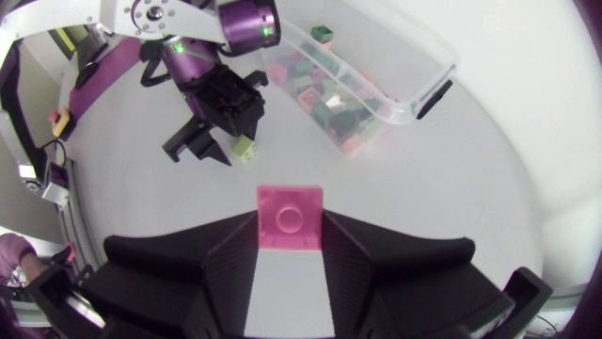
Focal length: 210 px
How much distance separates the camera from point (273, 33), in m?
Around 0.169 metres.

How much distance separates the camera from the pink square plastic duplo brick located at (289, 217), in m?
Around 0.106 metres.

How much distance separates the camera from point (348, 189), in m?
Around 0.312 metres.

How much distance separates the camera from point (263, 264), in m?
Around 0.272 metres.

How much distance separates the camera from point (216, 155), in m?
Around 0.275 metres.

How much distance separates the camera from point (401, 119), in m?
Around 0.160 metres.

